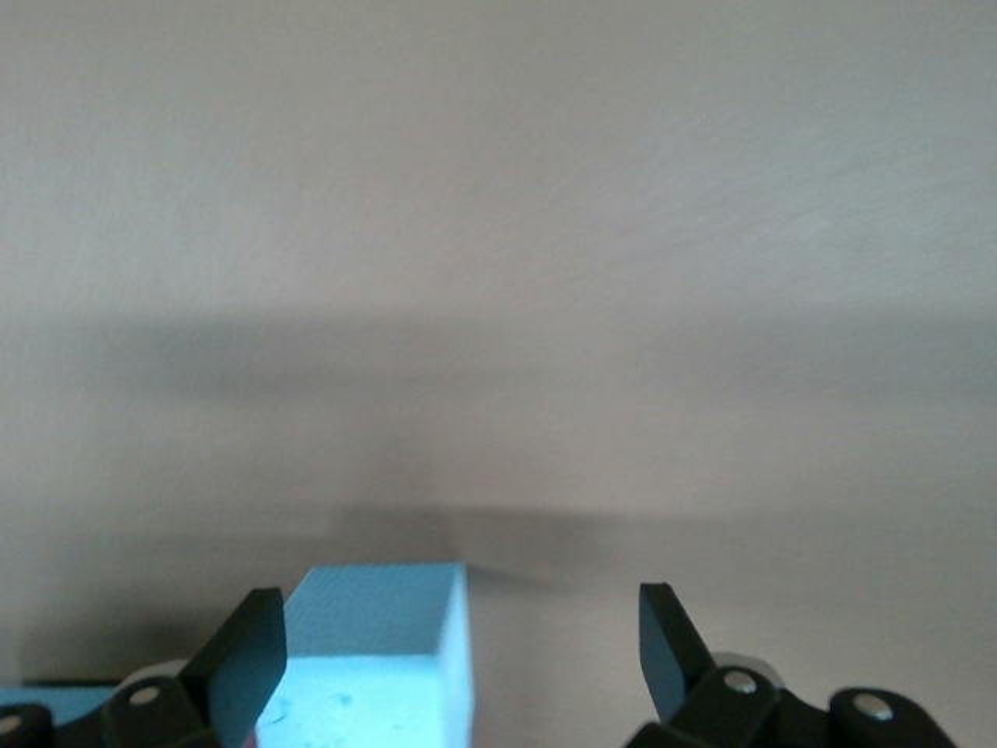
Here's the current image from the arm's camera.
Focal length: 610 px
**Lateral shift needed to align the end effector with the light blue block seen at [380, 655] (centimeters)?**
left 2.4 centimeters

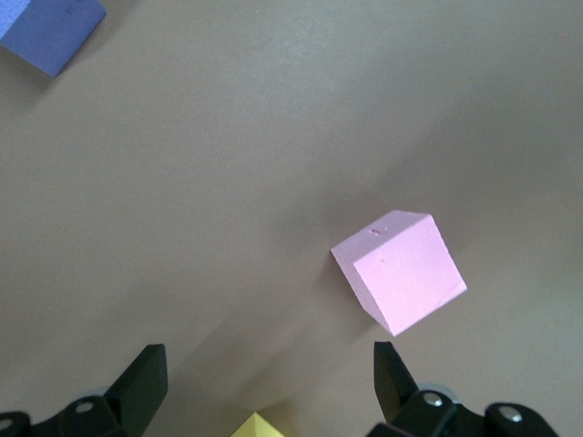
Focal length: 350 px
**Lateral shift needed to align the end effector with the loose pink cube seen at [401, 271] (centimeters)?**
right 8.5 centimeters

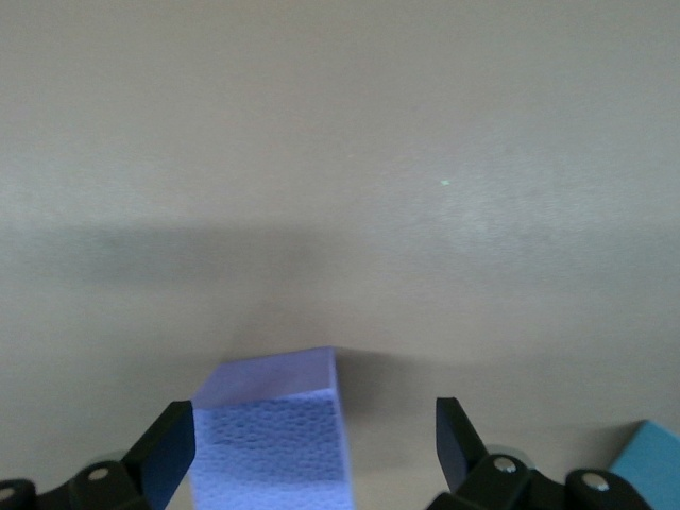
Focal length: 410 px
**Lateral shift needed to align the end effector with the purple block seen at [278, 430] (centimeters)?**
left 1.4 centimeters

